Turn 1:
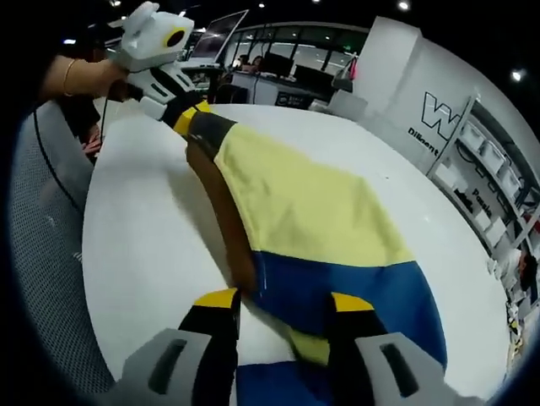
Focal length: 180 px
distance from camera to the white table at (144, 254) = 11.8 centimetres.
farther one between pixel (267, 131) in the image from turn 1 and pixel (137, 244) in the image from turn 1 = Pixel (267, 131) in the image from turn 1.
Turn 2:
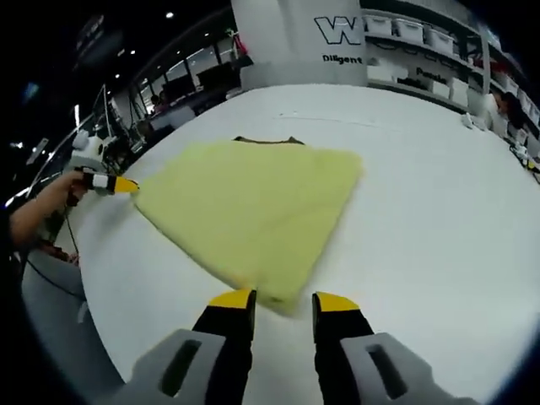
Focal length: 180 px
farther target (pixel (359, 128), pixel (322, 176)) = Pixel (359, 128).
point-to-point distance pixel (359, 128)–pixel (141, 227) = 42.8 centimetres.
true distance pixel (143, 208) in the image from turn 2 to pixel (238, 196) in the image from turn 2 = 18.8 centimetres.
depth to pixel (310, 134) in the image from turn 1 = 44.8 centimetres.
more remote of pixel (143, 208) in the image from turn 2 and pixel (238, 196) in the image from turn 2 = Pixel (143, 208) in the image from turn 2.
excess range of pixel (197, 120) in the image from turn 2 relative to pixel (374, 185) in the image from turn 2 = 40.0 centimetres.
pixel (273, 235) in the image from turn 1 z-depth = 13.6 centimetres.
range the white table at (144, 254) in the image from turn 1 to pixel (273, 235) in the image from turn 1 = 11.7 centimetres.
